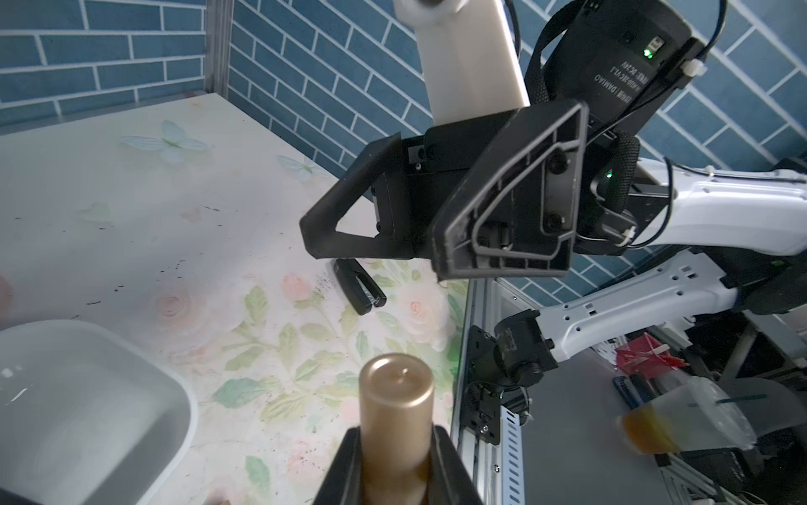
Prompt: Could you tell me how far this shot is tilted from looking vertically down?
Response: About 54 degrees.

